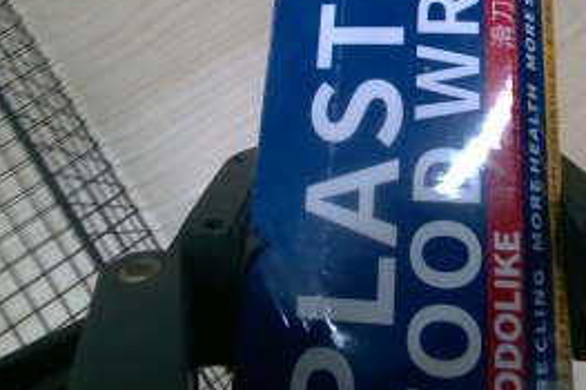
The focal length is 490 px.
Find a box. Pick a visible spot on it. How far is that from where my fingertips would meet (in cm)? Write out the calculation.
Where the fingertips would meet: at (386, 181), depth: about 11.4 cm
Box: at (402, 319), depth: about 6.9 cm
Ahead = object depth - fingertip depth = 6.9 - 11.4 = -4.5 cm
Right of the fingertips: about -0.1 cm
Down from the fingertips: about 1.7 cm
Distance = sqrt(ahead^2 + right^2 + down^2) = sqrt((-4.5)^2 + (-0.1)^2 + 1.7^2) = 4.8 cm
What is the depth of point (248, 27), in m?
0.26
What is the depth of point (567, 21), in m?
0.27
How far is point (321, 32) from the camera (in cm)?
8.2
